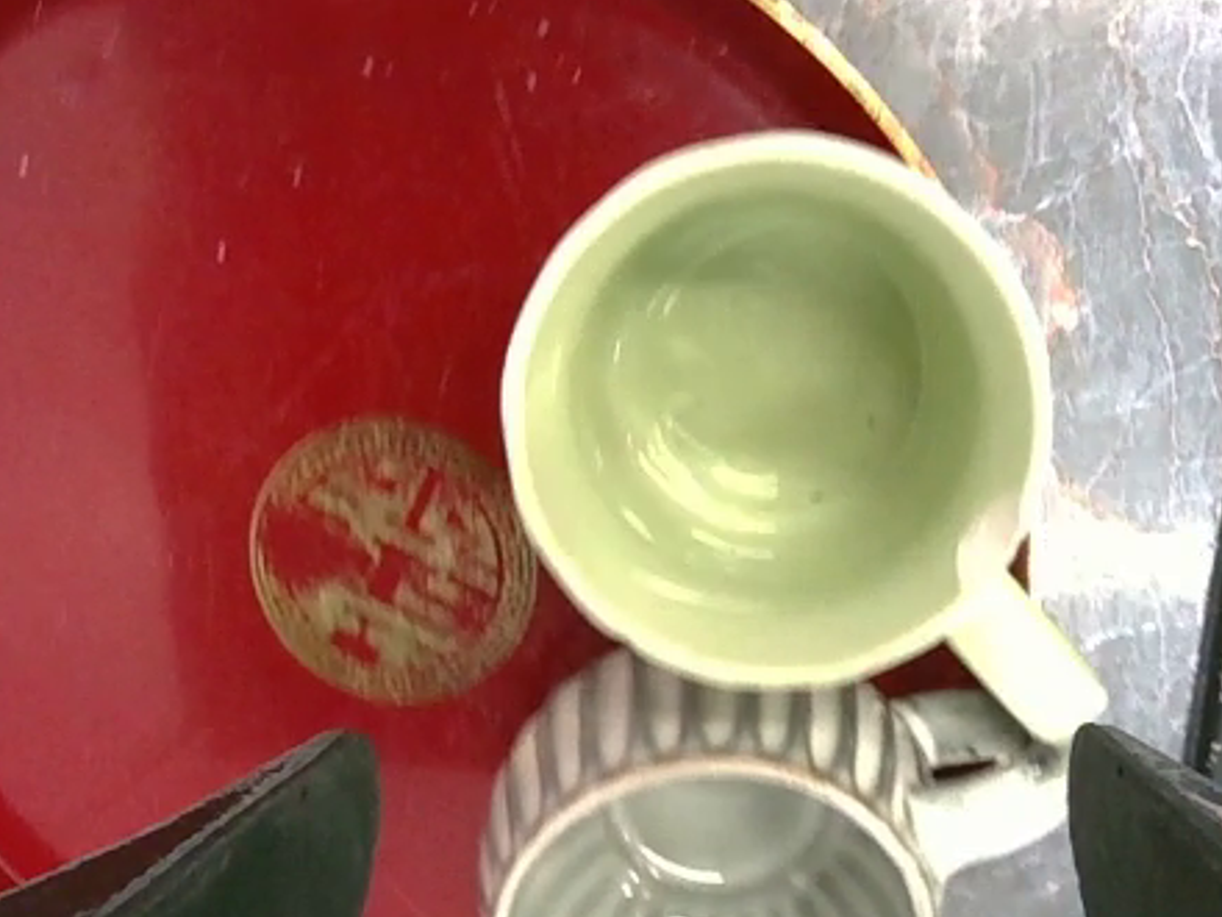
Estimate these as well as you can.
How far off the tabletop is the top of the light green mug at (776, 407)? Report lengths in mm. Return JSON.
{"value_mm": 91}
